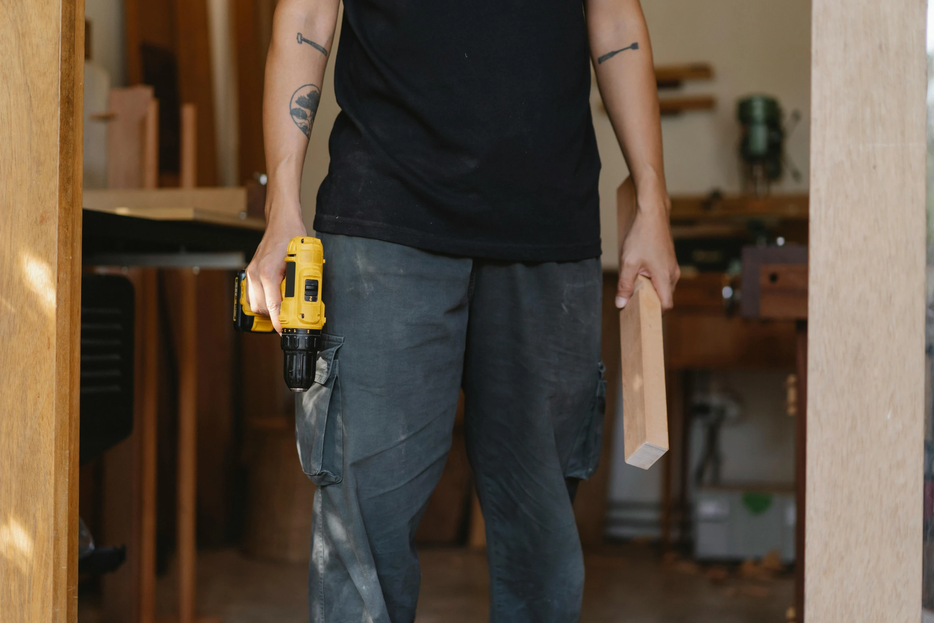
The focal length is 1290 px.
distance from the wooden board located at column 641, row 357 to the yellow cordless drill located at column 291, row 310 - 0.44 meters
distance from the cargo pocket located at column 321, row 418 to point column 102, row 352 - 0.74 meters
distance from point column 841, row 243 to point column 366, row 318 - 0.59 meters
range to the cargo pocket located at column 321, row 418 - 1.63 meters
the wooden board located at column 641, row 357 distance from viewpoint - 1.62 meters
